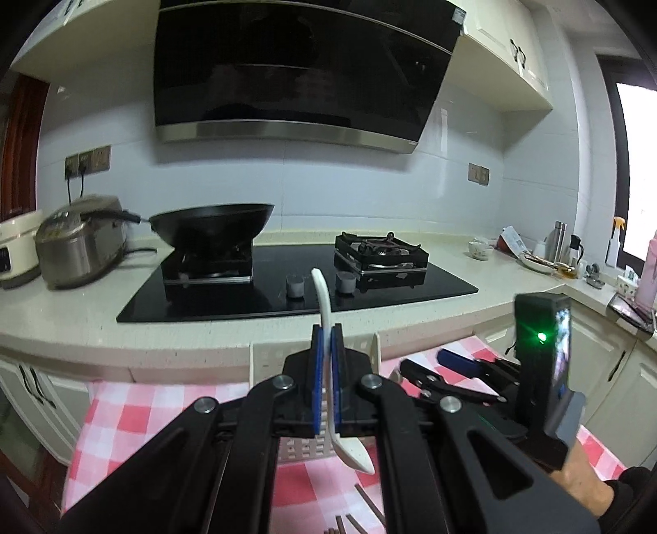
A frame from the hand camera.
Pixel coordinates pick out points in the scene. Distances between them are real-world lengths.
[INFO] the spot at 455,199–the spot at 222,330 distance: 45.5 inches
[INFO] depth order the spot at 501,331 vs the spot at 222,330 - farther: The spot at 501,331
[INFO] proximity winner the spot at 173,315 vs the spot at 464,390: The spot at 464,390
